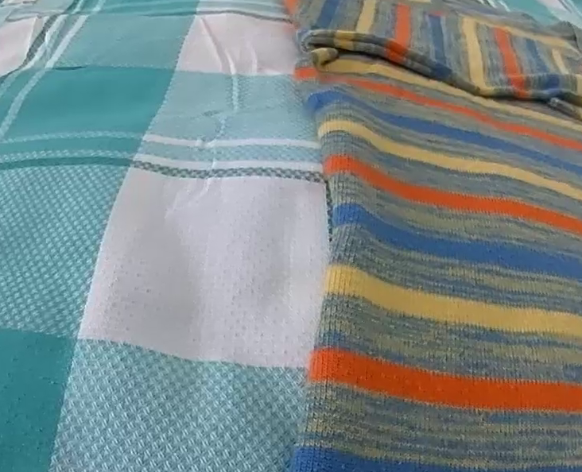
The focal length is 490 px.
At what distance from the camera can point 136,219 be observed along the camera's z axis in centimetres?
15.9

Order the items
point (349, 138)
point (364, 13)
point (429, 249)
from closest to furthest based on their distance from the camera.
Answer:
point (429, 249) → point (349, 138) → point (364, 13)

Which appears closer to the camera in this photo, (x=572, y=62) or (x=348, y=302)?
(x=348, y=302)

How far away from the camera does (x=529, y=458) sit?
0.116m

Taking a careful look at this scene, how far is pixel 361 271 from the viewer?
0.145m

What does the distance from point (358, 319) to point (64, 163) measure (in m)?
0.126

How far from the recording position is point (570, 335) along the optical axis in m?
0.146

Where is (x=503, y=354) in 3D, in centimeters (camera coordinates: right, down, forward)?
(6.6, 3.3, 13.7)

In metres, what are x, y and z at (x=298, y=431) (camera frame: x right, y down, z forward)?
(0.003, 0.049, 0.118)

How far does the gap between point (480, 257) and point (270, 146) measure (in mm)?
90

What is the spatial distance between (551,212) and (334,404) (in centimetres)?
13.6

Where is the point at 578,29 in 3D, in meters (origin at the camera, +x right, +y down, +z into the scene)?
(0.289, -0.222, 0.400)

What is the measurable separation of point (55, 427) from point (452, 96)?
24.3 cm

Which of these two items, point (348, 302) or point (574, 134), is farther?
point (574, 134)

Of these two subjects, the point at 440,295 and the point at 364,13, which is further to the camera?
the point at 364,13

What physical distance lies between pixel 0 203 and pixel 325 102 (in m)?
0.140

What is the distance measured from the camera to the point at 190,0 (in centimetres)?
31.3

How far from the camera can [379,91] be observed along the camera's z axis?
0.236 m

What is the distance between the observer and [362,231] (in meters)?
0.156

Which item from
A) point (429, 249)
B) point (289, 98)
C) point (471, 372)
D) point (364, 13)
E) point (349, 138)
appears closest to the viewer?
point (471, 372)

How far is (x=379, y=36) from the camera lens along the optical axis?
28.5 cm

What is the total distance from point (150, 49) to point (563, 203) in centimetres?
22.3

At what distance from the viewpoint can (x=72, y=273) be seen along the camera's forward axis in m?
0.141
